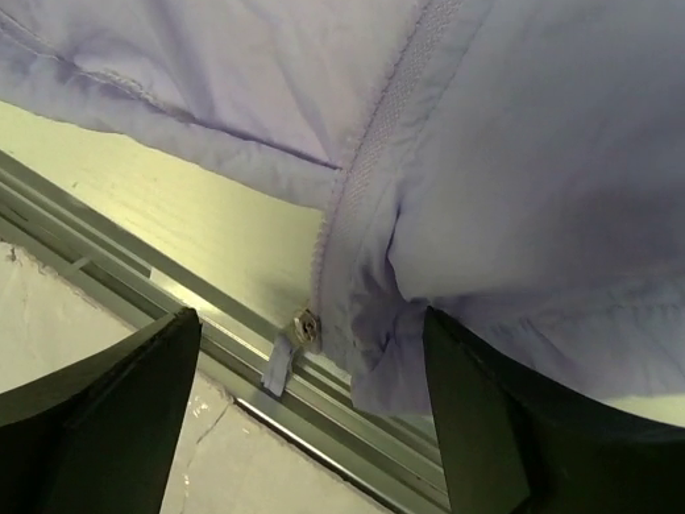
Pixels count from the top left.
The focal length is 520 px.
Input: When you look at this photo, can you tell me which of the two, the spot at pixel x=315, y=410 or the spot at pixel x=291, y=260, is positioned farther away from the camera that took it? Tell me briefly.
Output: The spot at pixel x=315, y=410.
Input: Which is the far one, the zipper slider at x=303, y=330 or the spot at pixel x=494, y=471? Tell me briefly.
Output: Looks like the zipper slider at x=303, y=330.
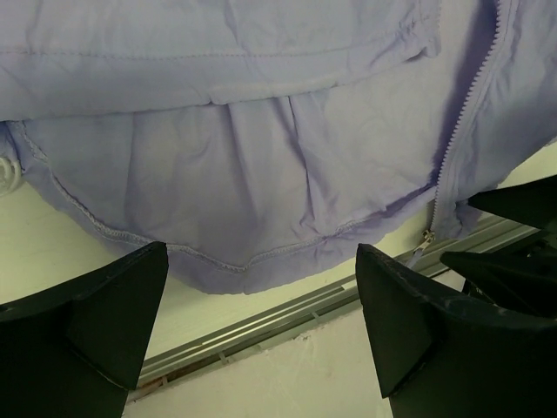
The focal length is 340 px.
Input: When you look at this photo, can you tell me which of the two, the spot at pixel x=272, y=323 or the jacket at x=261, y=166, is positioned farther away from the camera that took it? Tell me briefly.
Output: The spot at pixel x=272, y=323.
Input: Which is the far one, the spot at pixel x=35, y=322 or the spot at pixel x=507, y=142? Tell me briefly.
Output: Looks like the spot at pixel x=507, y=142.
